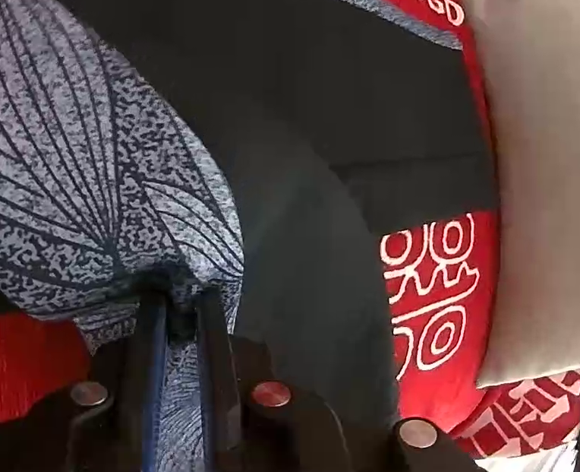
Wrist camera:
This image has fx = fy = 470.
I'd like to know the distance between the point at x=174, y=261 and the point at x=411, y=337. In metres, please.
0.237 metres
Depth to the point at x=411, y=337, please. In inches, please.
12.5 inches
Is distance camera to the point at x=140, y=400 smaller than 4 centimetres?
No
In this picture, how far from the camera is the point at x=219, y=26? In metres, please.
0.185 metres
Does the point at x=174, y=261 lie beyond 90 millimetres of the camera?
Yes
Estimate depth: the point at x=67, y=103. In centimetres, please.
10.6 centimetres
